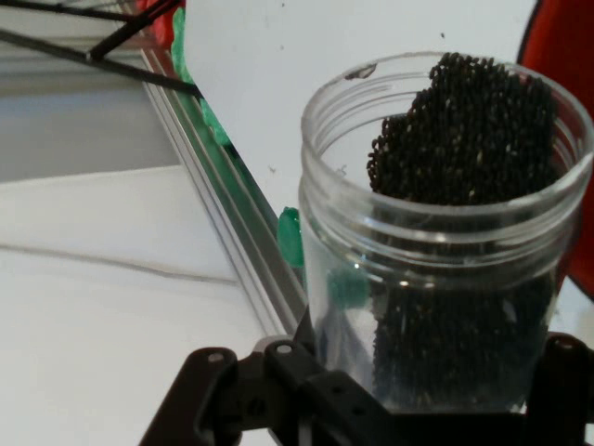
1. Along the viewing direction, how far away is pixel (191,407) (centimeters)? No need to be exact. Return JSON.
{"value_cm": 11}
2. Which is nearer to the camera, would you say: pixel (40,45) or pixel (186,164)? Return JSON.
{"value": "pixel (40,45)"}
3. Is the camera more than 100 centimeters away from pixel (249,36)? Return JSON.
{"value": false}
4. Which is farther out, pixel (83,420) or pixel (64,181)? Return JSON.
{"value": "pixel (64,181)"}
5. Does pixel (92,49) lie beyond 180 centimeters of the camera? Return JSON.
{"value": false}
